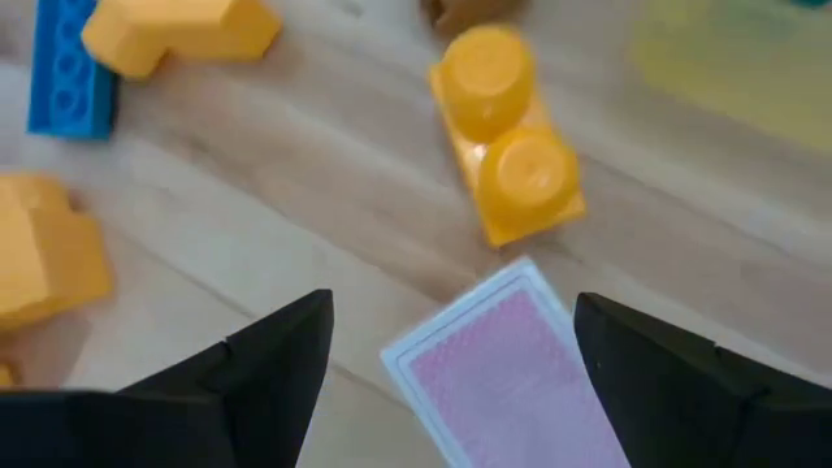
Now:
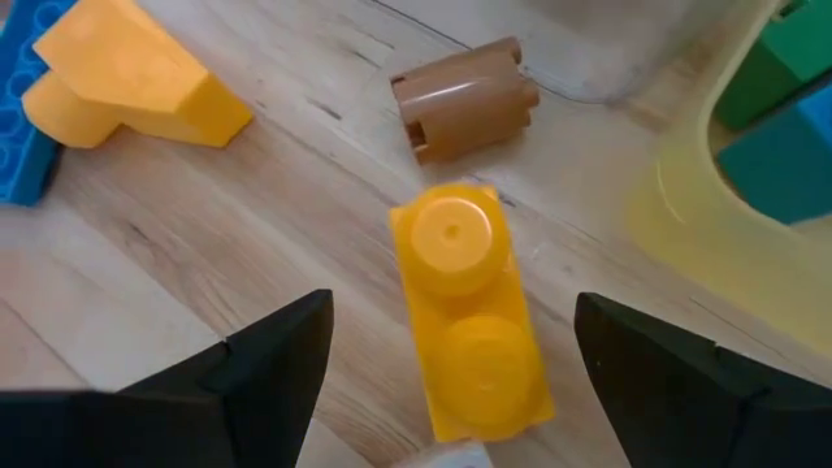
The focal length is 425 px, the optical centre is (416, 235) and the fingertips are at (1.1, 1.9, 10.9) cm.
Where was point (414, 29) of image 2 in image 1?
out of view
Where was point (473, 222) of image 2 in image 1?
[505, 51]
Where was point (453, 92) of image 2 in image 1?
out of view
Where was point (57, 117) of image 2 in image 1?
[114, 48]
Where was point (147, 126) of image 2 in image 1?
[191, 46]
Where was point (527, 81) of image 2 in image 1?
out of view
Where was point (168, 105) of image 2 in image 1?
[213, 17]
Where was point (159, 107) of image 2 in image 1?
[205, 19]
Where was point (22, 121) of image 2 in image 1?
[80, 62]
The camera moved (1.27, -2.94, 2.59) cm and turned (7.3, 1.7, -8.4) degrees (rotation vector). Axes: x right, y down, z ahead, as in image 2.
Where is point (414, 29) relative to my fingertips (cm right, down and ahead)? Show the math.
Same point in image 1: out of view, so can't triangulate
Depth by eye ≈ 17.1 cm
Right of the camera = (x - centre x) × depth / focal length = (414 - 416) × 17.1 / 425 = -0.1 cm
Down from the camera = (y - centre y) × depth / focal length = (29 - 235) × 17.1 / 425 = -8.3 cm
From the fingertips = (right, down, depth) - fingertips = (-0.1, -8.3, 17.1) - (1.1, 1.9, 10.9) = (-1.2, -10.2, 6.2) cm
Would closing now pinch that exact spot? no
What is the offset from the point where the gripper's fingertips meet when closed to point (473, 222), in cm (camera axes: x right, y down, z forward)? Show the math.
Same point in image 1: (505, 51)
Lens distortion: small
Without the rotation = (505, 51) rotated by (-7.3, -1.7, 8.4) degrees = (509, 126)
Shift in y = 126 - 222 = -96 px
Pixels from centre = 126 - 235 = -109 px
Depth = (focal length × move down - pixels from centre × move ahead) / shift = (425 × (-2.94) - (-109) × 2.59) / (-96) = (-1249.5 - (-282.31)) / (-96) = -967.19 / (-96) = 10.1 cm
Right of the camera = (x - centre x) × depth / focal length = (473 - 416) × 10.1 / 425 = 1.4 cm
Down from the camera = (y - centre y) × depth / focal length = (222 - 235) × 10.1 / 425 = -0.3 cm
From the fingertips = (right, down, depth) - fingertips = (1.4, -0.3, 10.1) - (1.1, 1.9, 10.9) = (0.3, -2.2, -0.8) cm
Would closing now pinch that exact spot? no
